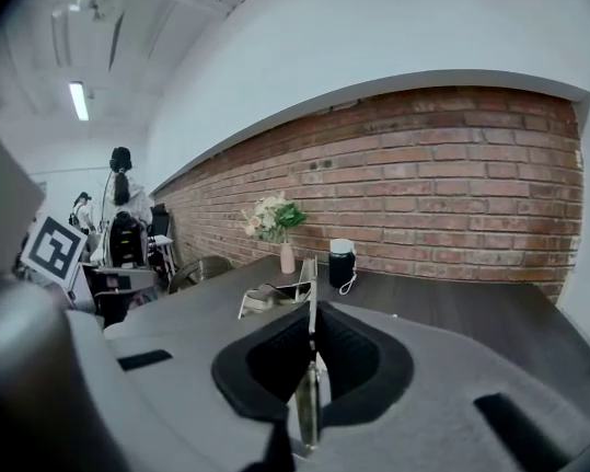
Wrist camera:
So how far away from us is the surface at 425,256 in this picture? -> 480 millimeters.
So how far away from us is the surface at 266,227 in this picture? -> 592 millimeters.
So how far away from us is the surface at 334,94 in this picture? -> 443 millimeters.
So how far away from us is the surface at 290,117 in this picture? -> 624 millimeters.
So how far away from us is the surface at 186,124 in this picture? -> 1196 millimeters.
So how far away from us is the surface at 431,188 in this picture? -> 422 millimeters.
